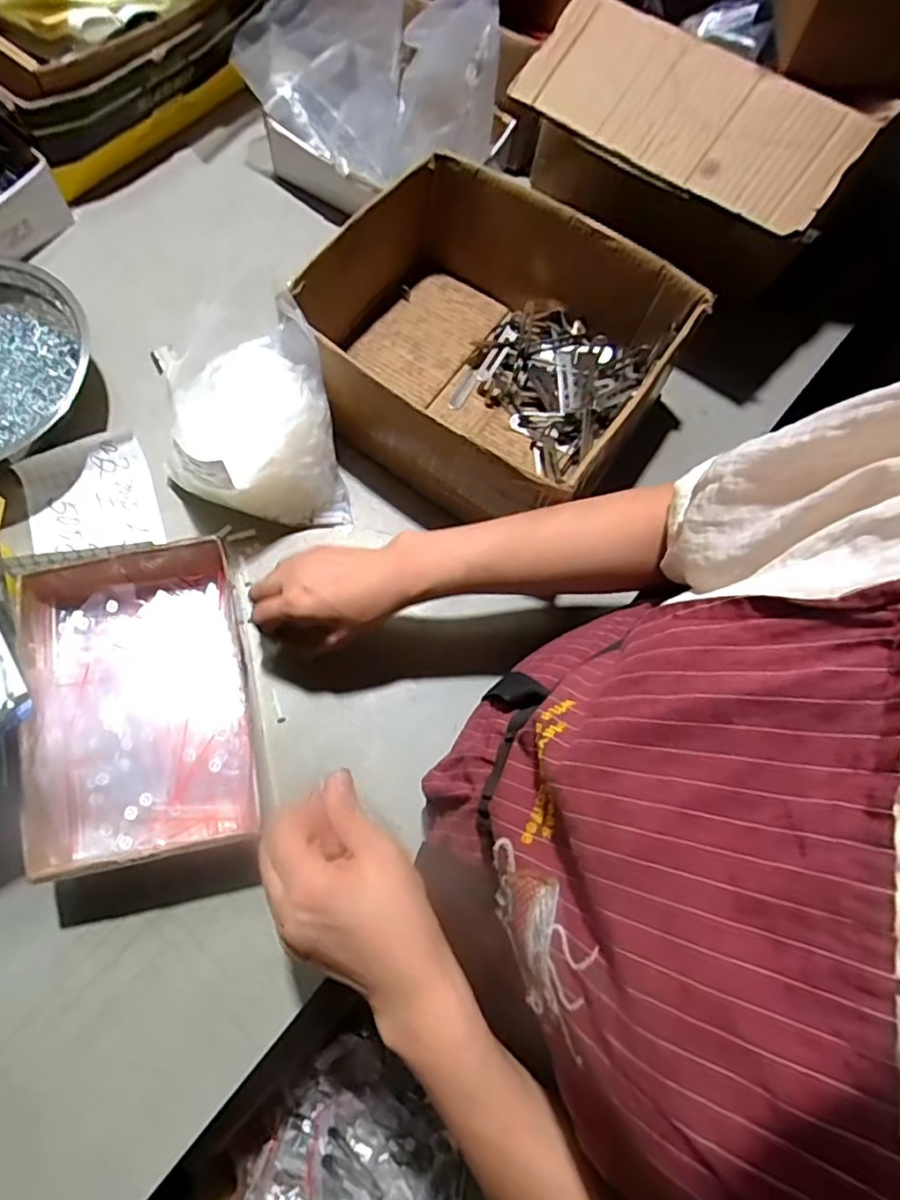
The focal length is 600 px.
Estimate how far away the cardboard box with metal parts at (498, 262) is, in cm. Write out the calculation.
Opposite edges: (333, 238), (627, 439)
Actual size ≈ 35.0 cm
Size in pixels = √((627 − 333)² + (439 − 238)²) = 356 px
Depth = focal length × actual size / size in pixels = 600 × 35.0 / 356 = 59.0 cm
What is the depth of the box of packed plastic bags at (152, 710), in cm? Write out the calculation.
Opposite edges: (135, 547), (133, 865)
Actual size ≈ 26.9 cm
Size in pixels = √((135 − 133)² + (865 − 547)²) = 318 px
Depth = focal length × actual size / size in pixels = 600 × 26.9 / 318 = 50.8 cm
